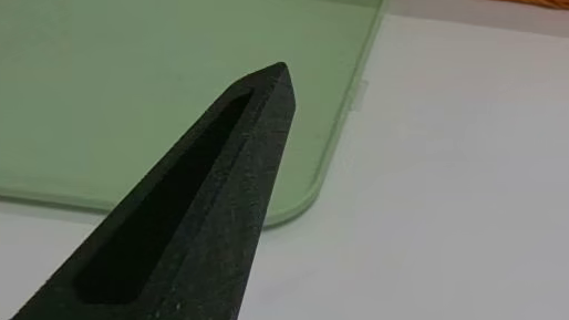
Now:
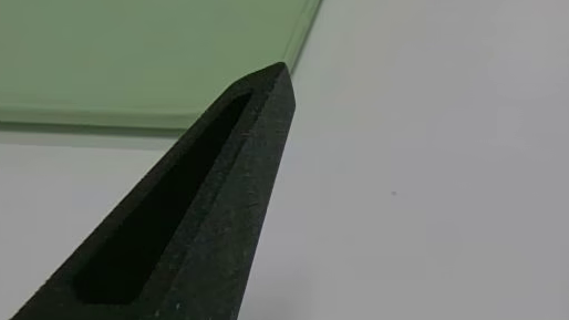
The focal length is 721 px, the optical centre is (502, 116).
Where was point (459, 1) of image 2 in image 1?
[449, 133]
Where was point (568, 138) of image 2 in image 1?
[521, 256]
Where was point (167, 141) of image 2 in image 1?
hidden
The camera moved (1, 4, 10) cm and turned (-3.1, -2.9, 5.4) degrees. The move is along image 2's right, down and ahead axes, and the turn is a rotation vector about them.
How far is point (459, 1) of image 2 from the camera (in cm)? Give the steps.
In image 1: (449, 133)
Lens distortion: small
Corrected for the turn = (449, 133) rotated by (3.1, 2.9, -5.4) degrees = (486, 97)
Parallax in y = 97 - 1 = 96 px
Pixels from centre = 97 - 116 = -19 px
Depth = (focal length * move down - pixels from centre * move ahead) / parallax = (721 * 4 - (-19) * 10) / 96 = (2884 - (-190)) / 96 = 3074 / 96 = 32.0 cm
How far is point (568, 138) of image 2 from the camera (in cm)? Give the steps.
In image 1: (521, 256)
Lens distortion: small
Corrected for the turn = (521, 256) rotated by (3.1, 2.9, -5.4) degrees = (568, 212)
Parallax in y = 212 - 138 = 74 px
Pixels from centre = 212 - 116 = 96 px
Depth = (focal length * move down - pixels from centre * move ahead) / parallax = (721 * 4 - 96 * 10) / 74 = (2884 - 960) / 74 = 1924 / 74 = 26.0 cm
